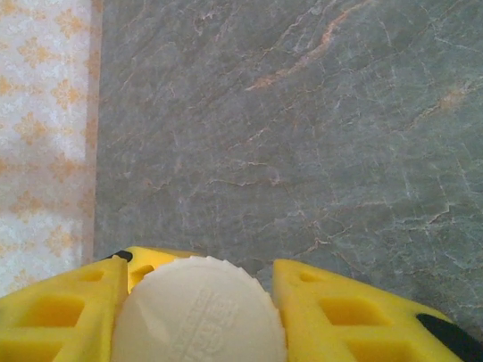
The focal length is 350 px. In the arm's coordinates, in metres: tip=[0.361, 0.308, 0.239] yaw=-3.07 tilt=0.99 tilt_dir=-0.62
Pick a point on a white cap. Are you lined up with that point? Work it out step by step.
White cap: at (197, 308)
Where the gripper would land if lowered straight down: (204, 276)
Gap right in the image ≈ 0.012 m
Gap up in the image ≈ -0.003 m
Image right, in the arm's axes = (cos(yaw), sin(yaw)) = (cos(-3.07), sin(-3.07)) = (-0.997, -0.072)
Image up, in the arm's axes = (-sin(yaw), cos(yaw)) = (0.072, -0.997)
Move = gap right × image right + gap up × image up = 0.012 × (-0.997, -0.072) + (-0.003) × (0.072, -0.997) = (-0.012, 0.002) m
New position = tip + move = (0.361, 0.308) + (-0.012, 0.002) = (0.349, 0.310) m
Distance to move = √((-0.012)² + 0.002²) = 0.012 m
Lined up (within 0.02 m)? 0.012 < 0.02, so yes
